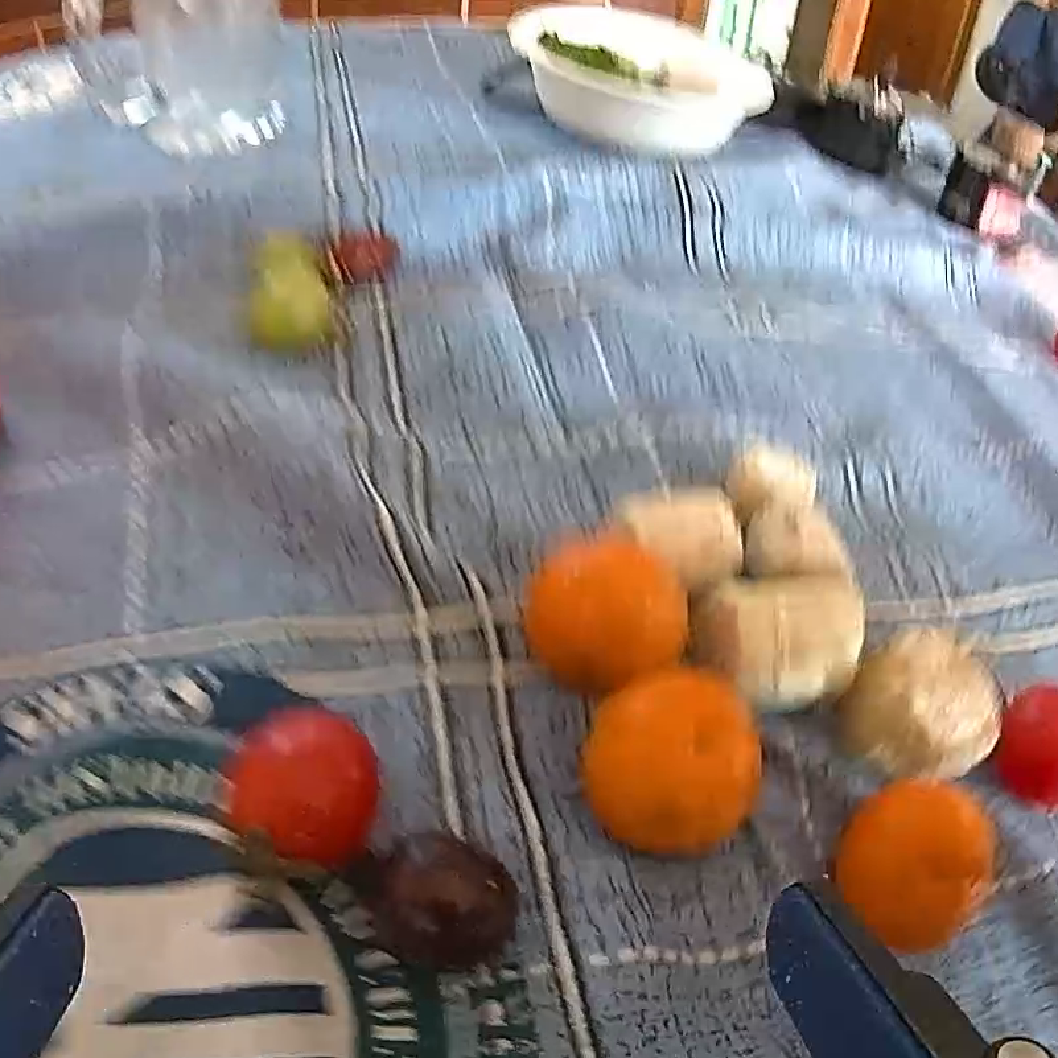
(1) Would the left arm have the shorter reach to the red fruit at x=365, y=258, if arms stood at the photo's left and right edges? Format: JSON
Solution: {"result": "yes"}
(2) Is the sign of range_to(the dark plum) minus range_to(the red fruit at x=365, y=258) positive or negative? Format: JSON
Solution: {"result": "negative"}
